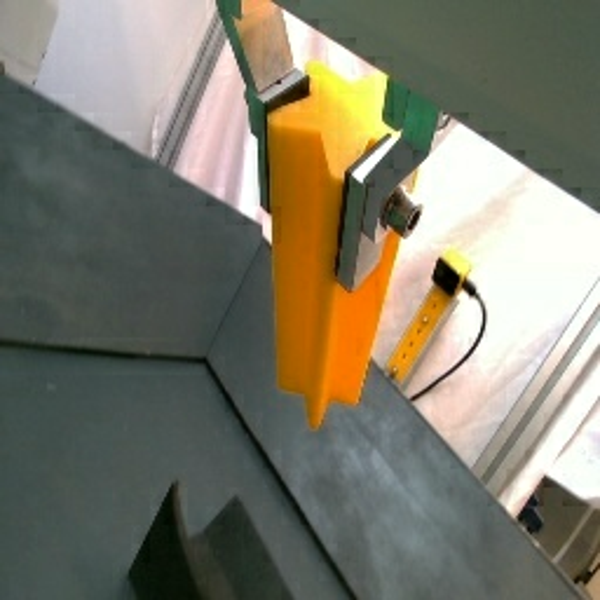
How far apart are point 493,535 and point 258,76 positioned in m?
0.497

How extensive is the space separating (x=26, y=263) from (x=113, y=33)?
0.702 metres

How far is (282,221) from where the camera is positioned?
0.138m

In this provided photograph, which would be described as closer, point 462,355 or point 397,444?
point 397,444

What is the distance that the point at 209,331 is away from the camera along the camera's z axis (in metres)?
0.587

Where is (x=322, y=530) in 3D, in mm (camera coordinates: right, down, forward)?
(36, 210, 449)

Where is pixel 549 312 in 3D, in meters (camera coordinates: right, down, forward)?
(0.382, 0.011, 0.541)

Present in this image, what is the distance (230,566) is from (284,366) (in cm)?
22.7

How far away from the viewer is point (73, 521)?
288 millimetres

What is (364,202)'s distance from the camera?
11.6 centimetres

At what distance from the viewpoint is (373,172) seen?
0.368 ft

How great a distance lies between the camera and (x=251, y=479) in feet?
1.508

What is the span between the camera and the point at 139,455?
37.4cm

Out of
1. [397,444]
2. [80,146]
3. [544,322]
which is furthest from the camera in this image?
[544,322]

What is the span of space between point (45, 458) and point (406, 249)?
1.870ft

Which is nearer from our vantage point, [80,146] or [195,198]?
[80,146]

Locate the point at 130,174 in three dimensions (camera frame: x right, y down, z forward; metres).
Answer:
(-0.215, -0.127, 0.481)

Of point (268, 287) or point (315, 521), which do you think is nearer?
point (315, 521)

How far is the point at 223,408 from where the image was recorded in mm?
527

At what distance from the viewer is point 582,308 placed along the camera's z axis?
0.515m

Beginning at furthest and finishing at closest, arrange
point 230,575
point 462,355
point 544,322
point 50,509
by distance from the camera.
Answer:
point 462,355
point 544,322
point 230,575
point 50,509

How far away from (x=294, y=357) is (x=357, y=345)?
0.030 m

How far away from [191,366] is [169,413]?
0.345ft
